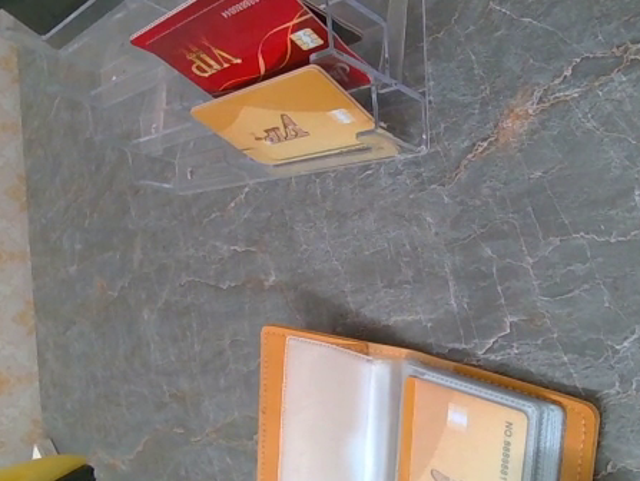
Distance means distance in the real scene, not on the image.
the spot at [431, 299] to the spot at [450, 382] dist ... 4 cm
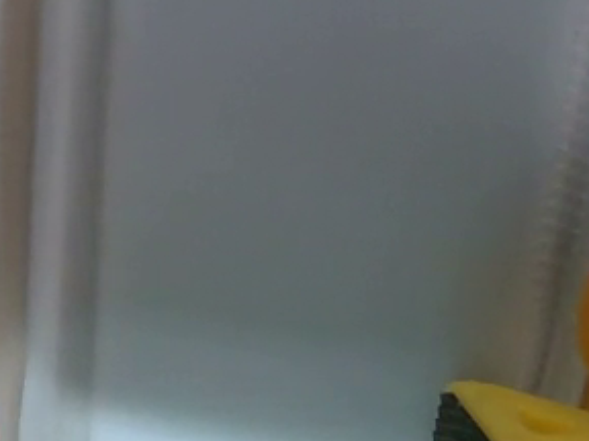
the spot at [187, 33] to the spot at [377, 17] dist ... 2 cm
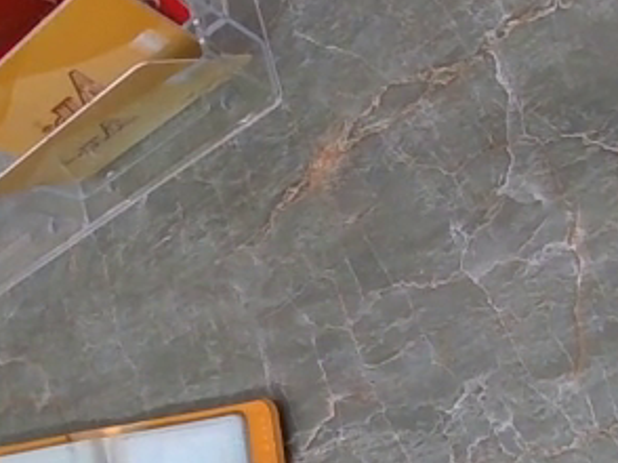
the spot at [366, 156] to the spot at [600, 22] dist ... 8 cm
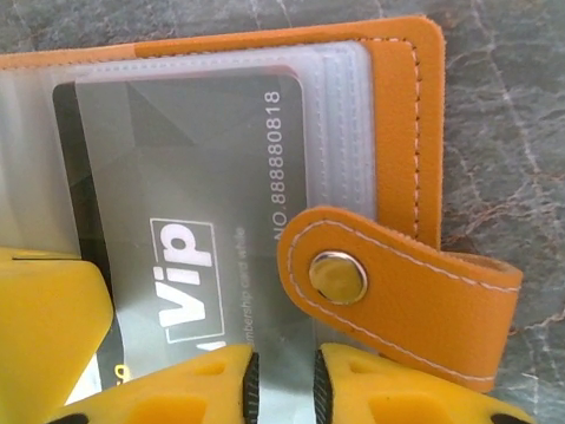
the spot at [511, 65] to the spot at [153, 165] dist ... 7 cm
